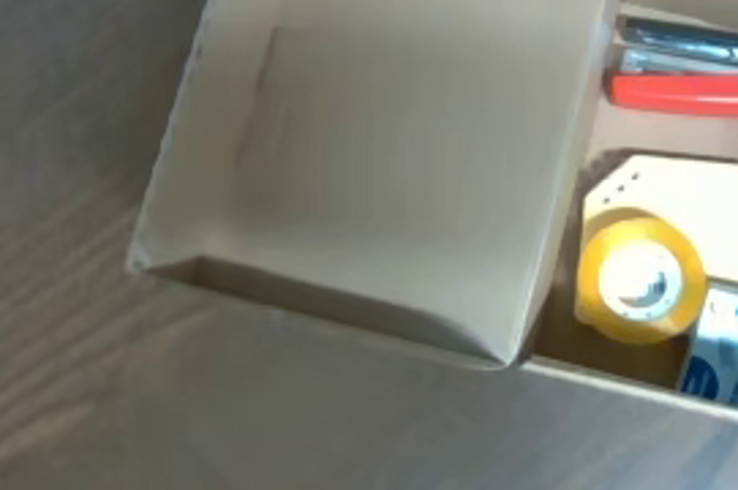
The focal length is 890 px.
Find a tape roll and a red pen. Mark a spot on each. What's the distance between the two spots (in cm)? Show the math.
Tape roll: at (638, 270), depth ≈ 39.4 cm
Red pen: at (736, 96), depth ≈ 40.9 cm
Gap in the image plane ≈ 9.4 cm
Depth gap = 40.9 − 39.4 = 1.5 cm
Distance = √(gap in the image plane² + depth gap²) = √(9.4² + 1.5²) = 9.5 cm
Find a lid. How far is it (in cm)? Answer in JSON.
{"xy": [379, 121], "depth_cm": 33.1}
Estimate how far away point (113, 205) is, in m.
0.443
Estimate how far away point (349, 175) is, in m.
0.329
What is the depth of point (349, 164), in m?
0.330
